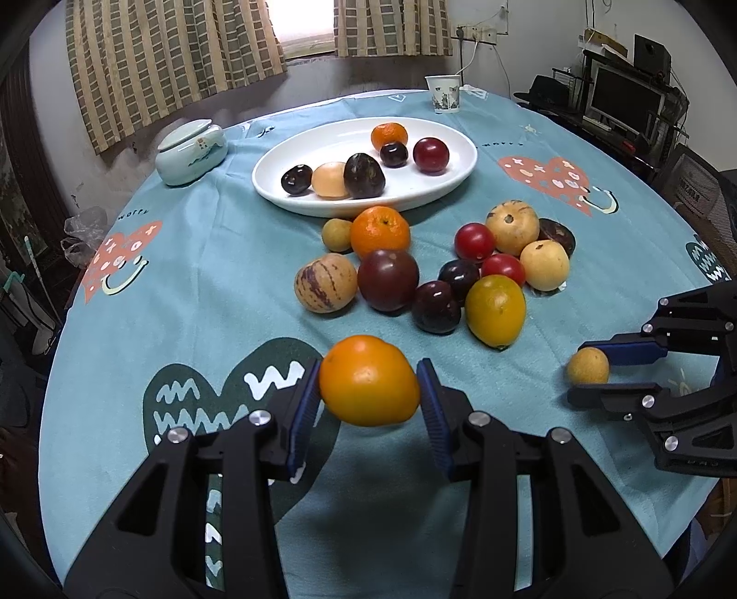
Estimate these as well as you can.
the spot at pixel (331, 72) further from lens than the lidded jar at (191, 152)

yes

which one closer to camera, the spot at pixel (202, 172) or the paper cup at (445, 93)?

the spot at pixel (202, 172)

Is distance camera to the spot at pixel (383, 187) smaller than 10 cm?

no

What depth does the camera see the spot at pixel (418, 162) at?

27.8 cm

I need to know if the spot at pixel (533, 425) is closer than 7 cm to the camera.

no

For the log: distance between the lidded jar at (191, 152) and the paper cup at (445, 93)?

47.0 cm

